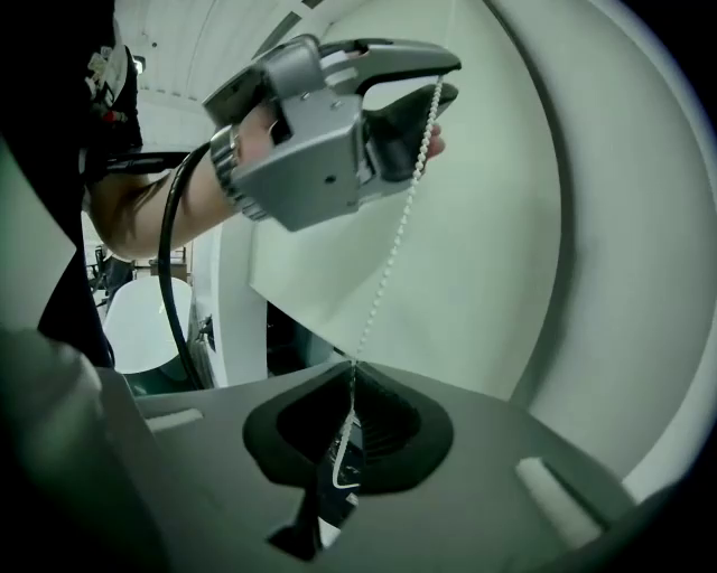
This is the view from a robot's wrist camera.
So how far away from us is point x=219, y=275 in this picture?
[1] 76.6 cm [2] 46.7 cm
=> 2
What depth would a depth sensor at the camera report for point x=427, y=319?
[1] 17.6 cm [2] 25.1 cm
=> 2
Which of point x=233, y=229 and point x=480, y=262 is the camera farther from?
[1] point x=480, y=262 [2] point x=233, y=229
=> 2
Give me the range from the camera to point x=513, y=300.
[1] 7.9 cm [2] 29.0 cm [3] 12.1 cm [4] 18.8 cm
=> 4
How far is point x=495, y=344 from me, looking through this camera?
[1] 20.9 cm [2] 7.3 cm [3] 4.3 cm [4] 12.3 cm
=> 1
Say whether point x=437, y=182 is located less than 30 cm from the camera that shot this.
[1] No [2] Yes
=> 2
